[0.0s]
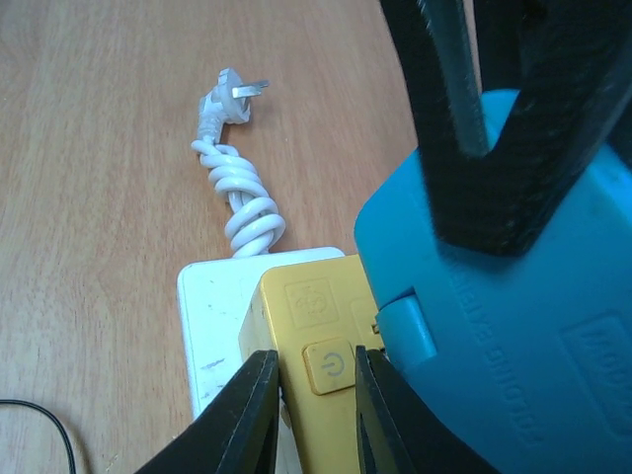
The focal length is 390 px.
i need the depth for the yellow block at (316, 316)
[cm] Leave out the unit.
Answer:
10.2
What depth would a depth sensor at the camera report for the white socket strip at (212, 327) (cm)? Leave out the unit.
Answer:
15.6
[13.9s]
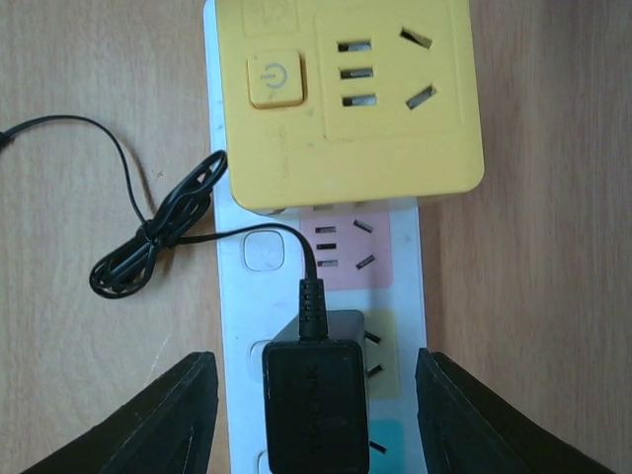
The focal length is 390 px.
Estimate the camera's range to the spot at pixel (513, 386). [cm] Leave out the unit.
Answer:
17.4
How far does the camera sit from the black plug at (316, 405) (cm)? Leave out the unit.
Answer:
9.8
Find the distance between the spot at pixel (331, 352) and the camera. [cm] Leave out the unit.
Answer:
9.7
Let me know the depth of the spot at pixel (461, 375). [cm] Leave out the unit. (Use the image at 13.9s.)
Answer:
7.6
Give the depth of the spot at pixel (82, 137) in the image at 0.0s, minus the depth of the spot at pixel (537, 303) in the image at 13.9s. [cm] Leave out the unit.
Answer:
4.2
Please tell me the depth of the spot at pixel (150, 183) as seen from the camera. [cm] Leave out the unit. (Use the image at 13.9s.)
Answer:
17.9
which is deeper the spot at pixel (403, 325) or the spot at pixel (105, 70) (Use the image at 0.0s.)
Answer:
spot at pixel (105, 70)
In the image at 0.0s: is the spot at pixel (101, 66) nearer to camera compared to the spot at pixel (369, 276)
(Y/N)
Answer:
N
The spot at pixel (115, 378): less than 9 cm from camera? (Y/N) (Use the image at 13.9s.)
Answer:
N
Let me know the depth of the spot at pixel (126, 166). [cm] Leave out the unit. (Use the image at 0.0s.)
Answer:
21.5
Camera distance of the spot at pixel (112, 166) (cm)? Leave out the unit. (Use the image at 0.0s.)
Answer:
21.2
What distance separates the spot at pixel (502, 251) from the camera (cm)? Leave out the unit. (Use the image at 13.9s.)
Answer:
17.5
